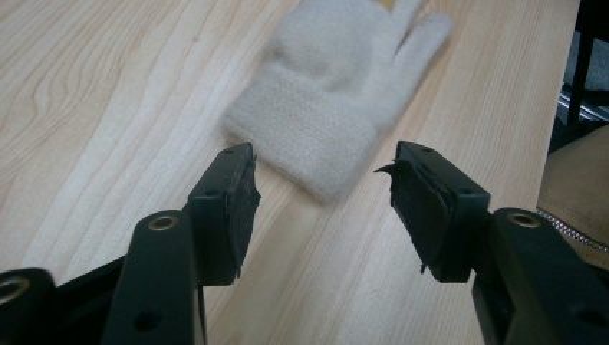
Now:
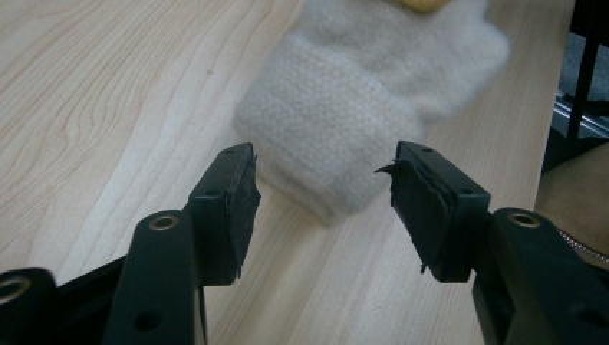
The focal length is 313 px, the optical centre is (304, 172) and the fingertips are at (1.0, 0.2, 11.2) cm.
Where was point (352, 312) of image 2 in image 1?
[346, 295]
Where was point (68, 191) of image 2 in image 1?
[37, 164]
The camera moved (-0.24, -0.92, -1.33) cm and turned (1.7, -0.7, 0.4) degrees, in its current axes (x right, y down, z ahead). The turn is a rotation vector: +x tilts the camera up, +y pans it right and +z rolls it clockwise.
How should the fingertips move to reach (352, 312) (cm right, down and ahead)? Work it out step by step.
In image 1: (346, 295)
Lens distortion: small
Corrected for the turn = (346, 295) rotated by (-1.7, 0.7, -0.4) degrees = (351, 306)
Shift in y = 306 − 312 = -6 px, too small to triangulate
Estimated depth ≈ 16.8 cm
Right of the camera = (x − centre x) × depth / focal length = (352 − 304) × 16.8 / 313 = 2.6 cm
Down from the camera = (y − centre y) × depth / focal length = (312 − 172) × 16.8 / 313 = 7.5 cm
Offset = (right, down, depth) − fingertips = (2.6, 7.5, 16.8) − (1.0, 0.2, 11.2) = (1.6, 7.3, 5.6) cm
Would the fingertips close on that exact spot? no
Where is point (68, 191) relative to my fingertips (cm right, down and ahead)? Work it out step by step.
In image 1: (37, 164)
Lens distortion: small
Corrected for the turn = (37, 164) rotated by (-1.7, 0.7, -0.4) degrees = (44, 175)
Shift in x = 44 − 68 = -24 px
Pixels from centre = 44 − 304 = -260 px
Depth = (focal length × move right − pixels from centre × move ahead) / shift = (313 × (-0.24) − (-260) × (-1.33)) / (-24) = (-75.12 − 345.8) / (-24) = -420.92 / (-24) = 17.5 cm
Right of the camera ≈ -13.4 cm
Down from the camera ≈ 1.1 cm
Offset = (right, down, depth) − fingertips = (-13.4, 1.1, 17.5) − (1.0, 0.2, 11.2) = (-14.4, 0.9, 6.3) cm
Would the fingertips close on that exact spot? no
